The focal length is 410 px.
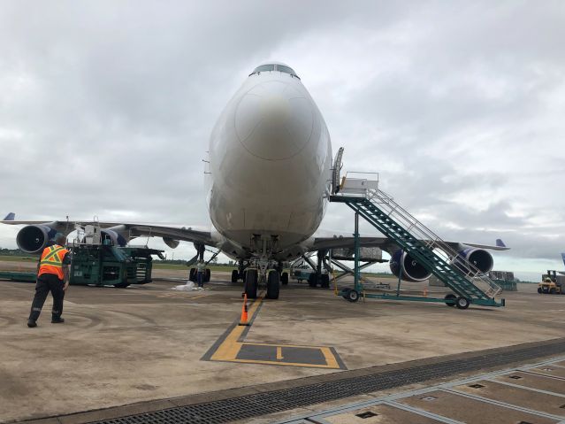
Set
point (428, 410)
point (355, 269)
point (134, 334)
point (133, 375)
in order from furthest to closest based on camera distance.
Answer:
1. point (355, 269)
2. point (134, 334)
3. point (133, 375)
4. point (428, 410)

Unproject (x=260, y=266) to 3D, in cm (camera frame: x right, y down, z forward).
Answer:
(-65, 161, 1215)

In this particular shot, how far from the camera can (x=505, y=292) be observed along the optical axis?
33.0m

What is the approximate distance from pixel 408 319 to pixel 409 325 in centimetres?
116

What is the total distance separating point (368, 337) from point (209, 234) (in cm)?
1272

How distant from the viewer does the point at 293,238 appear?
1199cm

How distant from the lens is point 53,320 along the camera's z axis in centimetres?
627

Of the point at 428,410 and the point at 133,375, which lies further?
the point at 133,375

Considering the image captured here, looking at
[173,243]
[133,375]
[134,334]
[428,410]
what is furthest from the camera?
[173,243]

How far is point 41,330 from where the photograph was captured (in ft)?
18.5

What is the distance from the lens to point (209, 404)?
308 centimetres

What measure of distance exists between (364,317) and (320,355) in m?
4.47

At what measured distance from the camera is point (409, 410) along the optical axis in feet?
10.1

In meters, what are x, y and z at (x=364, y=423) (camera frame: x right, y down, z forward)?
(0.55, 1.42, 2.78)

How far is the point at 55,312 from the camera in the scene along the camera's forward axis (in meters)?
6.27

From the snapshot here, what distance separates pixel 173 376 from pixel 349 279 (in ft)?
131

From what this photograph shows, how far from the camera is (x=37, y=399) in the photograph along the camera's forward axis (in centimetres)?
293

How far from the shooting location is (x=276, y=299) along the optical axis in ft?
40.3

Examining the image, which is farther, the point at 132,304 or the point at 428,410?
the point at 132,304

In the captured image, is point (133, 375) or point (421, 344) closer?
point (133, 375)

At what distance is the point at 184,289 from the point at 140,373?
11.5m

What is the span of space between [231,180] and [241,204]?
824 millimetres

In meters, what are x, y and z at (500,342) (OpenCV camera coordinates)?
(3.54, 2.10, 6.68)
